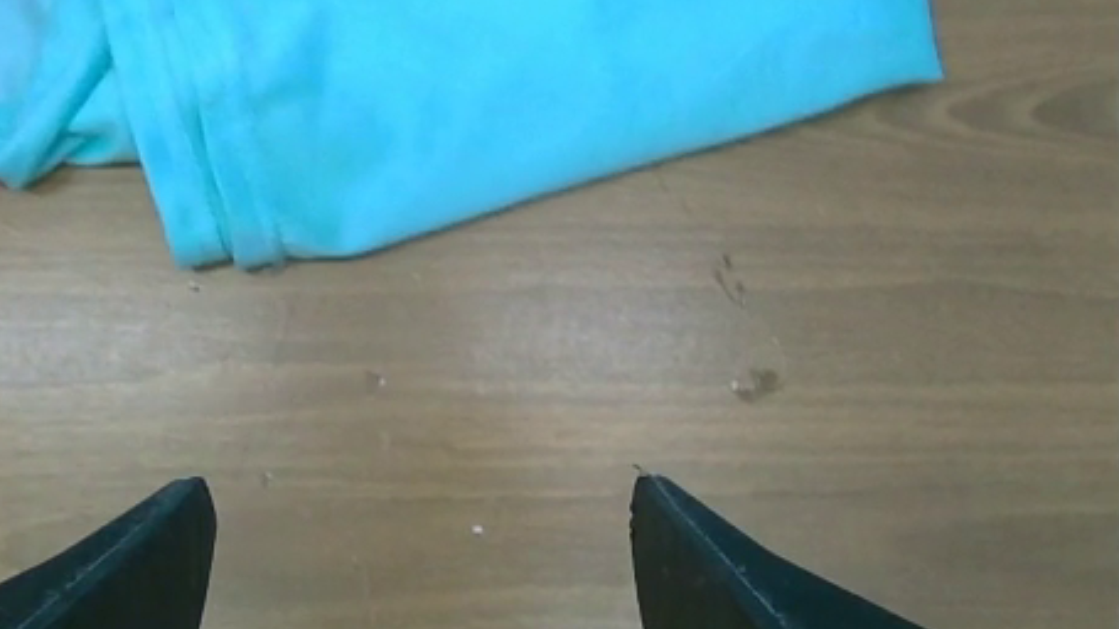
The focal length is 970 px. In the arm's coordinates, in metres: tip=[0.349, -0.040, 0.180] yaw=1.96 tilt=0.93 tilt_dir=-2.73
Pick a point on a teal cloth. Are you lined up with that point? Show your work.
Teal cloth: pixel (370, 13)
Where the gripper would land, going straight down: (453, 465)
Gap right in the image ≈ -0.025 m
Gap up in the image ≈ 0.143 m
Image right, in the arm's axes = (cos(yaw), sin(yaw)) = (cos(1.96), sin(1.96)) = (-0.379, 0.925)
Image up, in the arm's axes = (-sin(yaw), cos(yaw)) = (-0.925, -0.379)
Move = gap right * image right + gap up * image up = -0.025 * (-0.379, 0.925) + 0.143 * (-0.925, -0.379) = (-0.123, -0.077) m
Target = tip + move = (0.349, -0.040) + (-0.123, -0.077) = (0.226, -0.117) m
Distance to move = sqrt((-0.123)^2 + (-0.077)^2) = 0.145 m
Lined up (within 0.02 m)? 0.145 >= 0.02, so no
